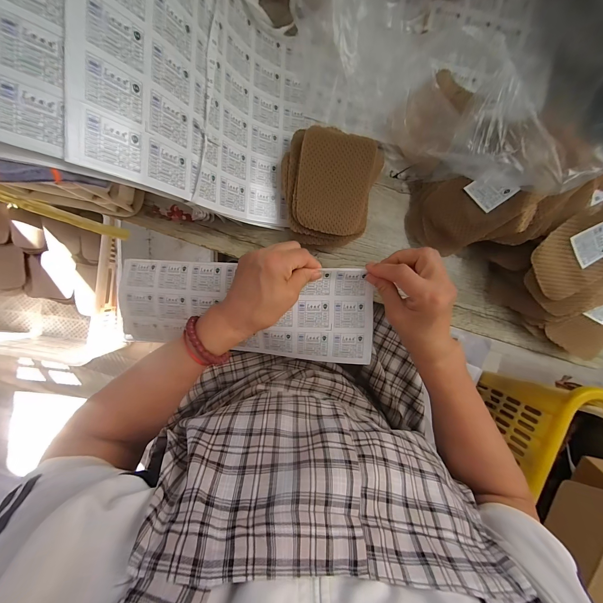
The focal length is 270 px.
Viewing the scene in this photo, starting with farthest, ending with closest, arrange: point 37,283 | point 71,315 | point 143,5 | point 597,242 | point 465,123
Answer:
point 71,315, point 37,283, point 597,242, point 465,123, point 143,5

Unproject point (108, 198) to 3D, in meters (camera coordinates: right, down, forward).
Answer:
(-0.229, -0.122, 0.320)

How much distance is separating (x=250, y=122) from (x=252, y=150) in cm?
3.4

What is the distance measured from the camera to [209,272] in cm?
33.4

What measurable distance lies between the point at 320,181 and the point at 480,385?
882mm

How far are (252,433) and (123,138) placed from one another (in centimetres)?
26.8

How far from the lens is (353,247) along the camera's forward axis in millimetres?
391

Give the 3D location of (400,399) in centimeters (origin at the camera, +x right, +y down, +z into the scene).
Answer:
(15.8, 15.6, 43.0)

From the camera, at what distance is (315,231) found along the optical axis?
1.164 ft

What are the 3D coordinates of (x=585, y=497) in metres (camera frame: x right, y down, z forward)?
(0.544, 0.375, 0.518)

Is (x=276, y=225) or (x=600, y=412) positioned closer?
(x=276, y=225)

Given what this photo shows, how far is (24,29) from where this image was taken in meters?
0.180

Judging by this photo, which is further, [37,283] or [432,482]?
[37,283]

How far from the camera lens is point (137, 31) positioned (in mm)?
220

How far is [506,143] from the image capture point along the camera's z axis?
27.6 centimetres

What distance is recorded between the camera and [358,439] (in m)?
0.239

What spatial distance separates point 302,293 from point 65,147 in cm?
24.1

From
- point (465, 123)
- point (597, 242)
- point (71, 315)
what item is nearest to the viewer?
point (465, 123)

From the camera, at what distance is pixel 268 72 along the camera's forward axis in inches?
14.20

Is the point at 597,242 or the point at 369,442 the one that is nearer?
the point at 369,442

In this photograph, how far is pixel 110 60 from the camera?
8.24 inches

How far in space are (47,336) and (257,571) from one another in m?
1.157

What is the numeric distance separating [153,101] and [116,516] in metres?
0.314
